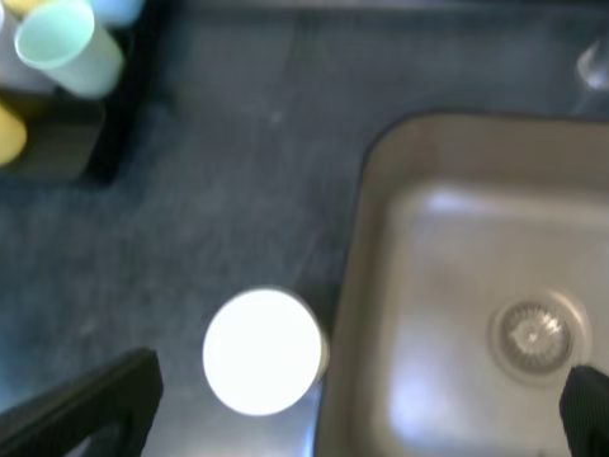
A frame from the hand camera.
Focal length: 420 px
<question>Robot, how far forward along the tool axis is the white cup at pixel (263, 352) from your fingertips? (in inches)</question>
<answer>That'd be 4.6 in.</answer>
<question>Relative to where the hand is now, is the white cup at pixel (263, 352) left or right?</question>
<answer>Left, no doubt.</answer>
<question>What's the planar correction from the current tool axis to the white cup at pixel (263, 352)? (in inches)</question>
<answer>Move the gripper 2.4 in to the left and 4.2 in down.</answer>
